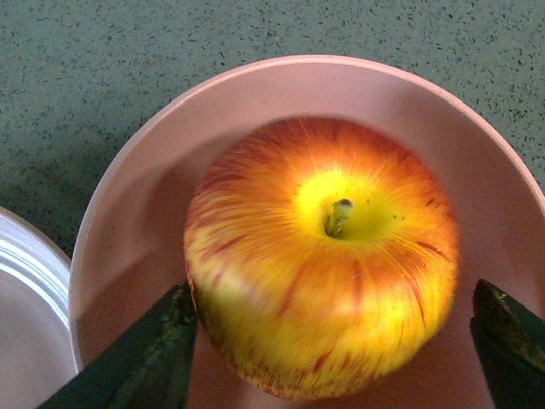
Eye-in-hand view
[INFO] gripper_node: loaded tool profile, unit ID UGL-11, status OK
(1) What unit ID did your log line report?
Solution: UGL-11
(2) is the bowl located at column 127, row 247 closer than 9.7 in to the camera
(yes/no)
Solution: yes
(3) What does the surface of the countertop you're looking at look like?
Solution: It is grey-green with small dark speckles scattered across it.
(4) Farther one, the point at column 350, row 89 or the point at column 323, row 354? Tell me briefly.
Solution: The point at column 350, row 89 is further.
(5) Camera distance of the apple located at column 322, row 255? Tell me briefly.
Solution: Close to 3.4 in.
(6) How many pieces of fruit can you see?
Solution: Just one
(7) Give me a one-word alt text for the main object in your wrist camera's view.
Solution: Apple
